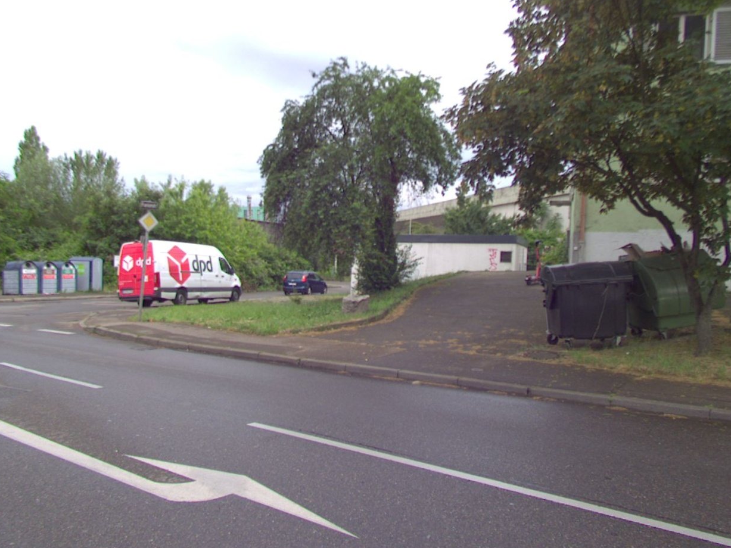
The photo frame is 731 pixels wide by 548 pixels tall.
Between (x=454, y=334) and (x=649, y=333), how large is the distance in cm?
345

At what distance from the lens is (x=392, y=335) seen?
487 inches

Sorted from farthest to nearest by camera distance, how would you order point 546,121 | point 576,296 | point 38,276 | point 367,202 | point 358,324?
point 38,276, point 367,202, point 358,324, point 576,296, point 546,121

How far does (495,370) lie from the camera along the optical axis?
8.98 meters

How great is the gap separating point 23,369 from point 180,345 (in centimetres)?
328

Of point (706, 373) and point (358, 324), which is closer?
point (706, 373)

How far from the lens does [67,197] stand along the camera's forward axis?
132 feet

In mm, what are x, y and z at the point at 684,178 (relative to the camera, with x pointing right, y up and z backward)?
(5032, 1465, -9746)

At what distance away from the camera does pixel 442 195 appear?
780 inches

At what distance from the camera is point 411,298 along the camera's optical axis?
54.0ft

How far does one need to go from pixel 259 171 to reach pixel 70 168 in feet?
93.2

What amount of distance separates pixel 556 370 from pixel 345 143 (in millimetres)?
11742

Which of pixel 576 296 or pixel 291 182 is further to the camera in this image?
pixel 291 182

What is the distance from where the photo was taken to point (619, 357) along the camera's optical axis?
958cm

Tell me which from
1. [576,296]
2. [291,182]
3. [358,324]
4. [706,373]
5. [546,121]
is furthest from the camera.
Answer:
[291,182]

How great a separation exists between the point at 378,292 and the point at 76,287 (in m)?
20.2

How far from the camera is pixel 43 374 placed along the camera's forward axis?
8753 millimetres

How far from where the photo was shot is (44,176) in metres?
41.9

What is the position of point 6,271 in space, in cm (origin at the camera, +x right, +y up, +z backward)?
(-2126, 13, -3392)

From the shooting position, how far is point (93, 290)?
104 feet

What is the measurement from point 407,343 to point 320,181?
6.25 metres

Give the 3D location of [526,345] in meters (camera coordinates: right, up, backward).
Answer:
(2.90, -1.26, -11.03)

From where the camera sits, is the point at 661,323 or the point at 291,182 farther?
the point at 291,182
